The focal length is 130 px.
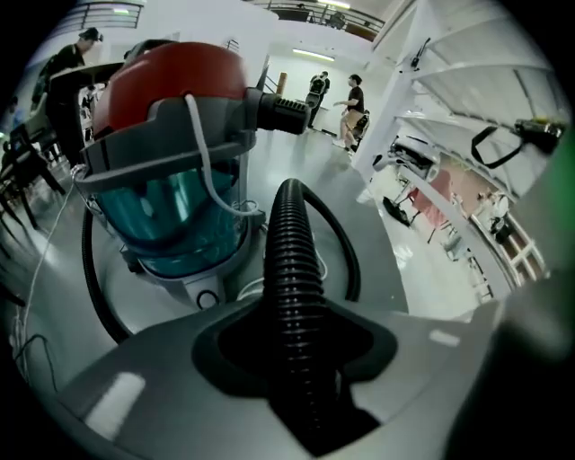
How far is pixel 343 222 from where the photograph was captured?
62.6cm

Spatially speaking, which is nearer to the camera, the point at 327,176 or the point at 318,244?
the point at 318,244

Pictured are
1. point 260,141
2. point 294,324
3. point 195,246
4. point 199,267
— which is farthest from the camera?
point 260,141

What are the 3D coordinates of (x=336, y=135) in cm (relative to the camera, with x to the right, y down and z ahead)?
(150.5, -318.0, 388.5)

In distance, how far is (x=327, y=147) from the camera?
1.87 meters

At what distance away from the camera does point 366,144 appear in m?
1.15

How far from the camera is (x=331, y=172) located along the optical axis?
105.7 cm

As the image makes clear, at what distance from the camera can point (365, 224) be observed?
669 millimetres

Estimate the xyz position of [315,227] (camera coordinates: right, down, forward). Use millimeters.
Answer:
(99, -8, 548)

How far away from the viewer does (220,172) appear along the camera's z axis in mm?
152

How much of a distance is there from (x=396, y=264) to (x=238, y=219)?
26.78 inches

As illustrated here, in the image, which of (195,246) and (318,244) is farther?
(318,244)

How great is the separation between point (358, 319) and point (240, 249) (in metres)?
0.29

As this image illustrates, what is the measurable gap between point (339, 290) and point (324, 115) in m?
4.84

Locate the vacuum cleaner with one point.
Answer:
(170,153)

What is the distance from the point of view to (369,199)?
0.90 m

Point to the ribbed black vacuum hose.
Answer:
[289,243]

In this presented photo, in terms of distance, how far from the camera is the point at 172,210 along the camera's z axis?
0.441 feet

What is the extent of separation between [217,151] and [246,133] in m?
0.05
